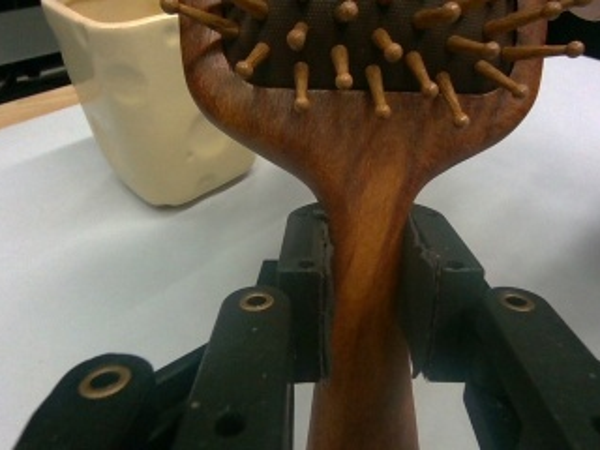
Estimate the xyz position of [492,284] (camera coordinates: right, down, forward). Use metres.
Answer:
(0.103, 0.032, 0.212)

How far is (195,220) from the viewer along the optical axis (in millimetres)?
256

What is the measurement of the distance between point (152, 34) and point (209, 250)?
0.113 metres

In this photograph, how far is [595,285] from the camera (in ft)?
0.685

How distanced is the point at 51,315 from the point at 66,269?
31mm

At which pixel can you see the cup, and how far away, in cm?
[152, 104], 20.9 cm

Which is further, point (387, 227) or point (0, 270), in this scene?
point (0, 270)

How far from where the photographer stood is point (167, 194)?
24.8 centimetres

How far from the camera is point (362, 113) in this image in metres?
0.078

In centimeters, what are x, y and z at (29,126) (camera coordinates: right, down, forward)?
(-22.3, -8.1, 34.8)

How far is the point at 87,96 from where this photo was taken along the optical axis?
0.232m

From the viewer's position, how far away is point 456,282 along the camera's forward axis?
0.222ft

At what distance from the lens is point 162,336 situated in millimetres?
197

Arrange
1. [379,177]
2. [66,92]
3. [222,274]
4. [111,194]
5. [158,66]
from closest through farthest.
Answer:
[379,177] < [158,66] < [222,274] < [111,194] < [66,92]

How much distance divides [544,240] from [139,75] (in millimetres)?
239

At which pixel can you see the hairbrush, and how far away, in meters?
[368,177], 0.081 meters

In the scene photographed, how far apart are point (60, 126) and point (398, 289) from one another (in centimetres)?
35.1

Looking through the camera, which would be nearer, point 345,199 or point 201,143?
point 345,199

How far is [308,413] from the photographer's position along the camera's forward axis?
166 mm
